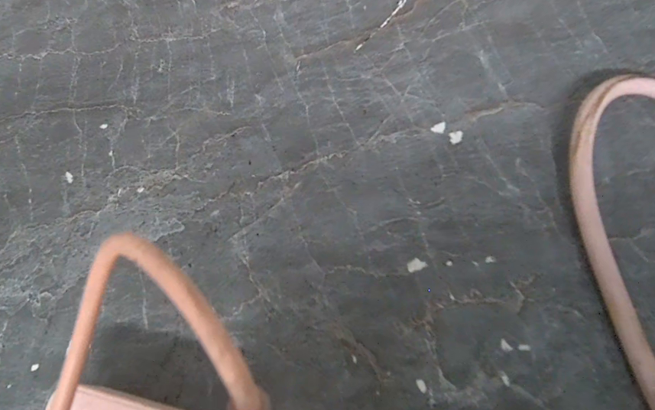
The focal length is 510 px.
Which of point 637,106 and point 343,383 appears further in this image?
point 637,106

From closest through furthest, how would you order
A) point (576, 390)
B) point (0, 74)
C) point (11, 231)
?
point (576, 390) < point (11, 231) < point (0, 74)

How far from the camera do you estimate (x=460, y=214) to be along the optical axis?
20.7cm

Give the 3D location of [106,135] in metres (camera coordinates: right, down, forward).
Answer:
(-0.103, -0.030, 0.224)

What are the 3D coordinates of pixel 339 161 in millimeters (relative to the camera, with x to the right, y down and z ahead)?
(3, -18, 215)

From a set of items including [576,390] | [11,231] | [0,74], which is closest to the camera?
[576,390]

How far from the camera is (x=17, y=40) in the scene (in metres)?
0.241

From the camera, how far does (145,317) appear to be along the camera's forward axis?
0.201 meters

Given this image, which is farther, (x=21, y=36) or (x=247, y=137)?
(x=21, y=36)

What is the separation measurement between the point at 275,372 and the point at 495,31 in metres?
0.161

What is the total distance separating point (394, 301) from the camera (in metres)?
0.199

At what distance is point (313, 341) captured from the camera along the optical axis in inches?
7.72

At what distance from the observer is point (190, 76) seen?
230 mm

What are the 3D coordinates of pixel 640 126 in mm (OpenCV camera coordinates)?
(118, -30, 214)

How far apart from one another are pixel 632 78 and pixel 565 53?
1.00 inches

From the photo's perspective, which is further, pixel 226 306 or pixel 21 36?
pixel 21 36

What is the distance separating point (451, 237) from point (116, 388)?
13.8 centimetres

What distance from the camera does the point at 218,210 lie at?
8.33 inches

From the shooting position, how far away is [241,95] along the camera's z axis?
22.6 centimetres

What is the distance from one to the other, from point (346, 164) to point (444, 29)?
74 mm

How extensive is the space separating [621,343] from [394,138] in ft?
0.329

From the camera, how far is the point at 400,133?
0.218m

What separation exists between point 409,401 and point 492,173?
0.085m
